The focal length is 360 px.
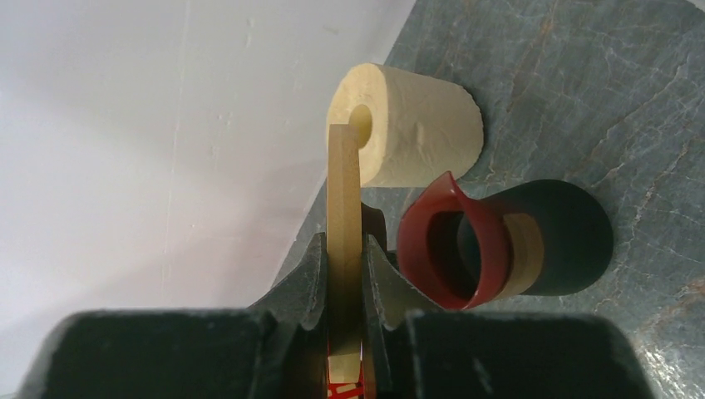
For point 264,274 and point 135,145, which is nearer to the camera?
point 135,145

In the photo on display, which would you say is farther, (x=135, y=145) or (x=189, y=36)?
(x=135, y=145)

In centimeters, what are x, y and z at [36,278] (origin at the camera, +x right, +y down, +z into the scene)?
(-49.9, 12.5, 56.2)

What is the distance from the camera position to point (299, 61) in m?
0.433

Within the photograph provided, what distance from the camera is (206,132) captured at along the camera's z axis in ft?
1.528

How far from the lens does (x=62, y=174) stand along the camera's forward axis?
0.438 m

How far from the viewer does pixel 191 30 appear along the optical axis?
363 millimetres

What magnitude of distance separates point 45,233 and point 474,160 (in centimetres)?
57.7

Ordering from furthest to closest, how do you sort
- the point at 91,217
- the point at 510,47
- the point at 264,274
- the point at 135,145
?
the point at 264,274, the point at 91,217, the point at 135,145, the point at 510,47

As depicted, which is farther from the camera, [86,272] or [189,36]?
[86,272]

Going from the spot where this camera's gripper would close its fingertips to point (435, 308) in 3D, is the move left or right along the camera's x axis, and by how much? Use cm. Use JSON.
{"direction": "right", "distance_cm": 2.0}

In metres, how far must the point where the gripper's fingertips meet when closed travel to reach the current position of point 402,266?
0.089

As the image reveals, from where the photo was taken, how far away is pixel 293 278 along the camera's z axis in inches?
3.81

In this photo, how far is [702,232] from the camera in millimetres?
211

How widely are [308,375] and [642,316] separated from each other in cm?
27.0

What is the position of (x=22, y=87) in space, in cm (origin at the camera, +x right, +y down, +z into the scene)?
(-32.4, -11.1, 35.0)

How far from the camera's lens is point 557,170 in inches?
11.03

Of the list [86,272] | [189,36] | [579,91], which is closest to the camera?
[579,91]

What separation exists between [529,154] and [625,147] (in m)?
0.069

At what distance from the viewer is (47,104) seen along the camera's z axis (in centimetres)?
37.0

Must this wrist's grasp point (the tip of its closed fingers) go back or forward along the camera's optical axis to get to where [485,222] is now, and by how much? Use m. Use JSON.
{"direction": "forward", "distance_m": 0.049}

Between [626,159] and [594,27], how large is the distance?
0.099 meters

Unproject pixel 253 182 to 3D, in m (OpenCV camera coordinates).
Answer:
(-0.156, -0.028, 0.571)

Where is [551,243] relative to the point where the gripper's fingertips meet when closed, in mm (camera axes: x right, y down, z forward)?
(130, 10, 79)

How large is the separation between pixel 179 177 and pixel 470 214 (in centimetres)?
44.3

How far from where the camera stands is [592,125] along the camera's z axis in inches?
10.17

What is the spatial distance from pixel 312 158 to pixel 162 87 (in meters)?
0.237
